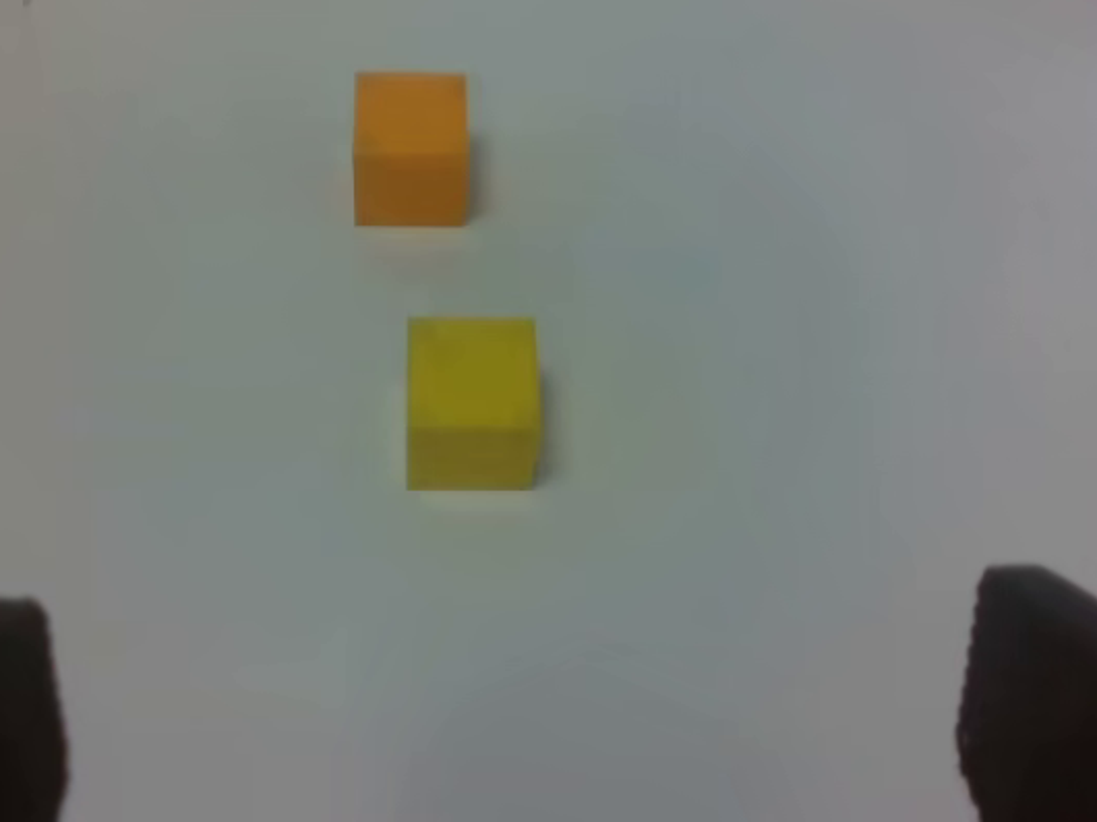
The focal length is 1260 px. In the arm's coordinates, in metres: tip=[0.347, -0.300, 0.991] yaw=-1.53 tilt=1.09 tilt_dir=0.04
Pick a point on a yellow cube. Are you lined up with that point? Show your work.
Yellow cube: pixel (475, 375)
Spot straight below the gripper: below the picture
Error right in the picture: about 0.012 m
Error up in the picture: about 0.183 m
Picture right, in the arm's axes = (cos(yaw), sin(yaw)) = (cos(-1.53), sin(-1.53)) = (0.041, -0.999)
Picture up, in the arm's axes = (-sin(yaw), cos(yaw)) = (0.999, 0.041)
Move = error right * picture right + error up * picture up = 0.012 * (0.041, -0.999) + 0.183 * (0.999, 0.041) = (0.183, -0.004) m
Goal = tip + move = (0.347, -0.300) + (0.183, -0.004) = (0.530, -0.304) m
Distance to move = sqrt(0.183^2 + (-0.004)^2) = 0.183 m
Lined up (within 0.02 m)? 0.183 >= 0.02, so no
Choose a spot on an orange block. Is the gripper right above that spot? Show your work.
Orange block: pixel (414, 139)
Spot straight below the gripper: below the picture
Error right in the picture: about -0.006 m
Error up in the picture: about 0.284 m
Picture right, in the arm's axes = (cos(yaw), sin(yaw)) = (cos(-1.53), sin(-1.53)) = (0.041, -0.999)
Picture up, in the arm's axes = (-sin(yaw), cos(yaw)) = (0.999, 0.041)
Move = error right * picture right + error up * picture up = -0.006 * (0.041, -0.999) + 0.284 * (0.999, 0.041) = (0.283, 0.018) m
Goal = tip + move = (0.347, -0.300) + (0.283, 0.018) = (0.630, -0.282) m
Distance to move = sqrt(0.283^2 + 0.018^2) = 0.284 m
Lined up (within 0.02 m)? 0.284 >= 0.02, so no
